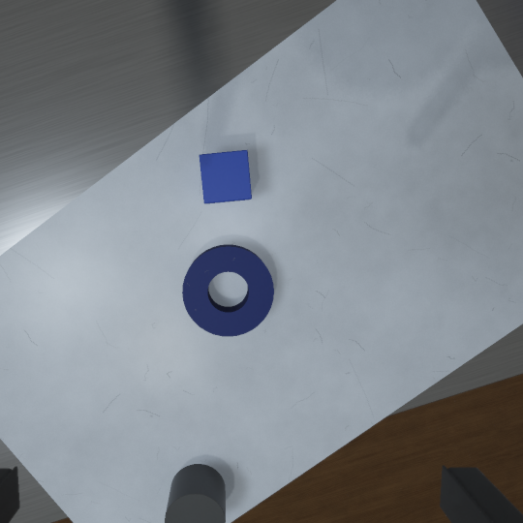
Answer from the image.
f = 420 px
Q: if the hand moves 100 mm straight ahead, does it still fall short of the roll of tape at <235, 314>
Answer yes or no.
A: yes
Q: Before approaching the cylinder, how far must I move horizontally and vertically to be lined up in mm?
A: 26 mm to the left; 148 mm down
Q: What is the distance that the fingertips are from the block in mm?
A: 225 mm
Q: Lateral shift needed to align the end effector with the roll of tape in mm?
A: 4 mm to the right
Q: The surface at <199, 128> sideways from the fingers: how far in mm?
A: 24 mm to the left
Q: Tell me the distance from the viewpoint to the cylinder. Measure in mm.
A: 324 mm
